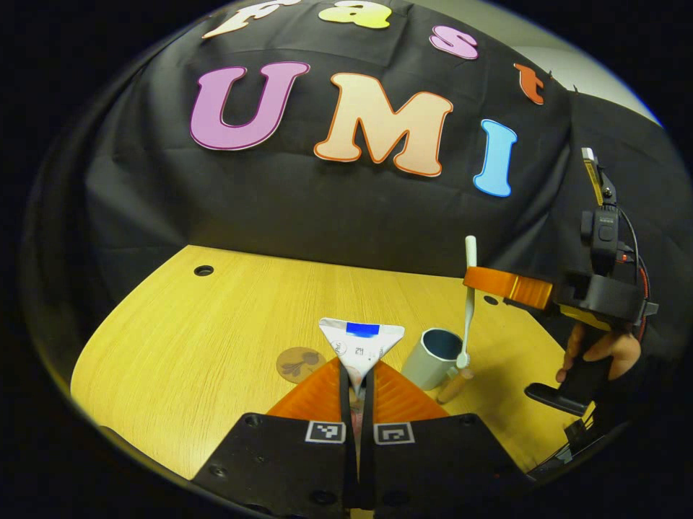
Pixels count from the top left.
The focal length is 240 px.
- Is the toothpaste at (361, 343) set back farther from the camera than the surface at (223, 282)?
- no
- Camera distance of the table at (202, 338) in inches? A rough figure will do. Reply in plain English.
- It's roughly 13 inches from the lens.
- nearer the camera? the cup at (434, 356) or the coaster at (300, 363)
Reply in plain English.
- That's the cup.
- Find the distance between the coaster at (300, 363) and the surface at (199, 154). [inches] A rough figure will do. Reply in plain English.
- 24 inches or so.
